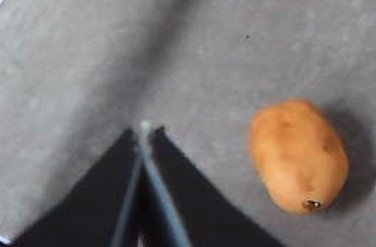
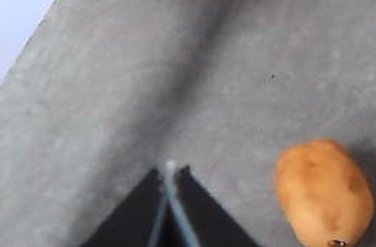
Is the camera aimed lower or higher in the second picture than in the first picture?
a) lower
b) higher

b

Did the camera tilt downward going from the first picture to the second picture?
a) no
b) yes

a

